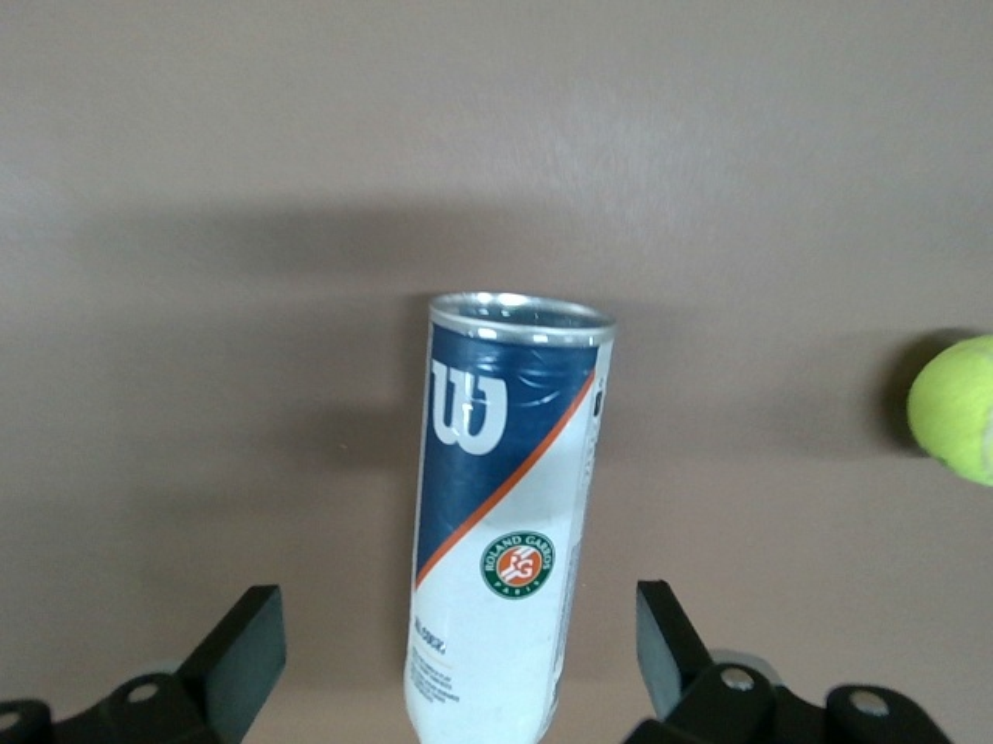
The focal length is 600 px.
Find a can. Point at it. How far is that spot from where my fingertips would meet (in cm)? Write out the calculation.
Where the fingertips would meet: at (460, 592), depth: about 16.4 cm
Can: at (506, 518), depth: about 23.0 cm
Ahead = object depth - fingertip depth = 23.0 - 16.4 = 6.6 cm
Right of the fingertips: about 1.3 cm
Down from the fingertips: about -0.5 cm
Straight-line distance = sqrt(ahead^2 + right^2 + down^2) = sqrt(6.6^2 + 1.3^2 + (-0.5)^2) = 6.7 cm
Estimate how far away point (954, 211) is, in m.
0.271
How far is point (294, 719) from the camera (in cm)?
33.7
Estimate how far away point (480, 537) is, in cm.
23.3
